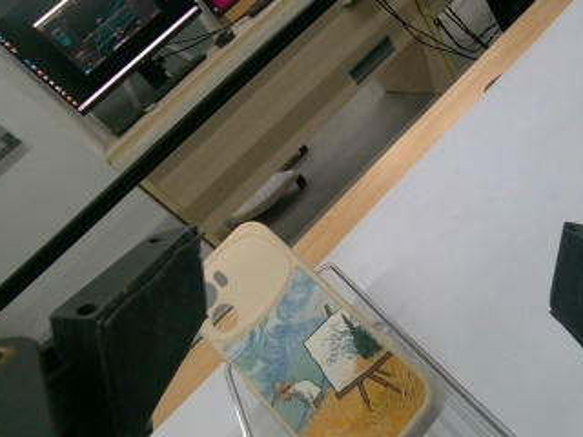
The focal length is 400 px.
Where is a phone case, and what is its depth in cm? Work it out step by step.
Pixel: (325, 372)
Edge pixels: (261, 398), (351, 307)
Size in pixels = √((351 − 261)² + (398 − 307)²) = 128 px
Actual size ≈ 7.8 cm
Depth = focal length × actual size ÷ size in pixels = 400 × 7.8 ÷ 128 = 24.4 cm
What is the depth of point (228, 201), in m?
1.421
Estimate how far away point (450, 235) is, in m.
0.325
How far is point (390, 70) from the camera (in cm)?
196.5
